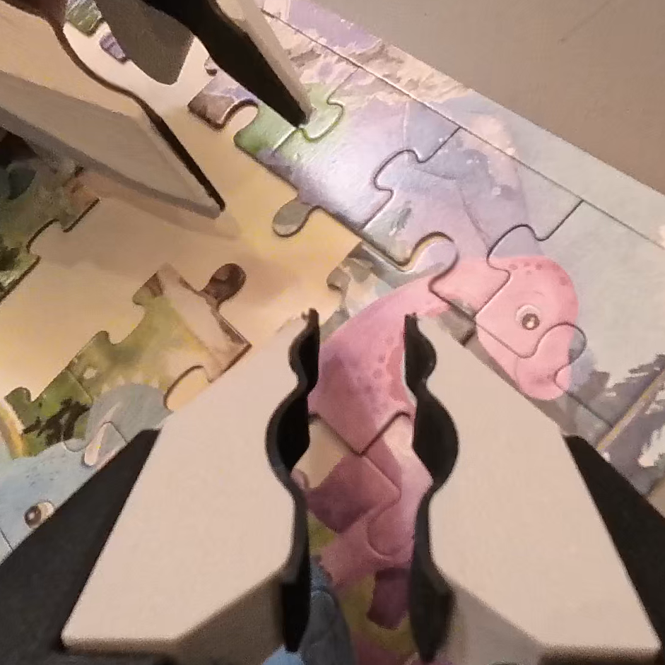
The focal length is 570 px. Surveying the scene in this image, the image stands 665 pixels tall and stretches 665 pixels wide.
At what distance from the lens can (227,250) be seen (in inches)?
7.54

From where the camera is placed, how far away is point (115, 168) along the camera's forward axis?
134 mm

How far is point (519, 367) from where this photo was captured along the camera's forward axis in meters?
0.149

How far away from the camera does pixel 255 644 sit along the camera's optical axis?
6.8cm

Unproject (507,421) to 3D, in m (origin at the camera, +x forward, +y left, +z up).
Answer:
(0.094, -0.030, -0.016)

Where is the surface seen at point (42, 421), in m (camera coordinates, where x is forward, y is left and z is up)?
(0.188, 0.093, -0.030)

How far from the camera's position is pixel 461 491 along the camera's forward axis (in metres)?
0.080

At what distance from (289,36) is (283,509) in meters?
0.192

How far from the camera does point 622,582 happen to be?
0.066 m

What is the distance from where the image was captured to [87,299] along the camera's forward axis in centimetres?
20.2

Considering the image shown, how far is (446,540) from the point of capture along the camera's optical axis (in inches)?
2.88

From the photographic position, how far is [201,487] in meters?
0.083

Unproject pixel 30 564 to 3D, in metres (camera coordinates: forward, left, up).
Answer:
(0.072, 0.038, -0.030)
